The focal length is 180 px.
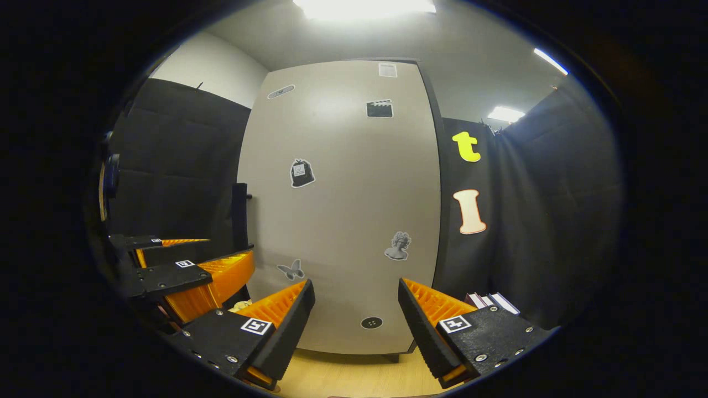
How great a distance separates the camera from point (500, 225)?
63.5 cm

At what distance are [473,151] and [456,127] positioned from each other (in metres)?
0.209

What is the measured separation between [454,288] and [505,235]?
0.373 metres

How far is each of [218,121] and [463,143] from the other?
4.062 feet

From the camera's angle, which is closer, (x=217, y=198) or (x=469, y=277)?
(x=217, y=198)

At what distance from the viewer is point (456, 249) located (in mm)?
709

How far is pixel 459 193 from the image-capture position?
2.556ft

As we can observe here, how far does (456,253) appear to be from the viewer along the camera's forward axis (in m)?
0.704

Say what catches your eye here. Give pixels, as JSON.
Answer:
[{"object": "tabletop", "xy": [342, 376]}]

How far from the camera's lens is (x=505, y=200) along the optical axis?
64.3cm

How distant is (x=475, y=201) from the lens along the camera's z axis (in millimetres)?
742

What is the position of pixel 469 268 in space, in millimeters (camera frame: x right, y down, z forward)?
(539, 352, 662)

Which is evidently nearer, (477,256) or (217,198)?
(217,198)

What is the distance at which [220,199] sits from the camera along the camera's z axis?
517 millimetres

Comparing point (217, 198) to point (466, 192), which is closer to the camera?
point (217, 198)

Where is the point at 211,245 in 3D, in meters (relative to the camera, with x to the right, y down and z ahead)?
(-0.515, 0.170, 0.465)

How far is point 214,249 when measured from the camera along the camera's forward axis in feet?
1.540

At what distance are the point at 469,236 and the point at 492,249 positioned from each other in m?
0.153
